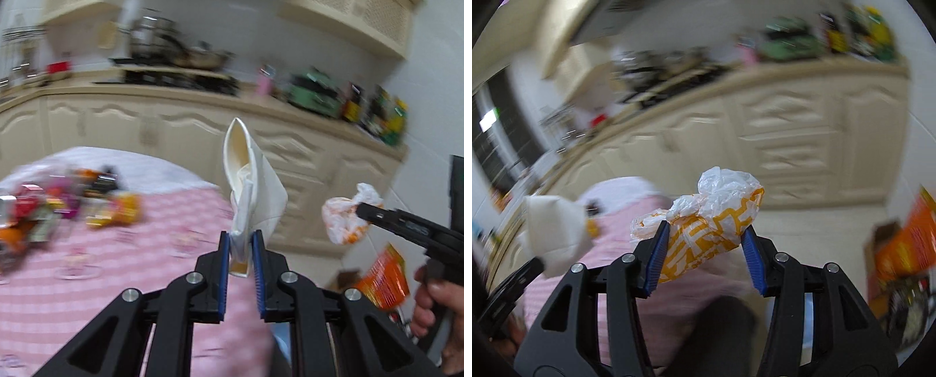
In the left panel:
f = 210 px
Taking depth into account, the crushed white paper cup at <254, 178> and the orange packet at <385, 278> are 96cm apart.
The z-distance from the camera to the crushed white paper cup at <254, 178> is 13cm.
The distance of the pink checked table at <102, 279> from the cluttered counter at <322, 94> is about 98cm.
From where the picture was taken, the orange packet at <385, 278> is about 69cm away.
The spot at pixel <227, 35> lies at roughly 105cm from the camera.
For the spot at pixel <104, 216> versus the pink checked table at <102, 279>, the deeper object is the spot at pixel <104, 216>.
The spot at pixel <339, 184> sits 91cm from the camera.
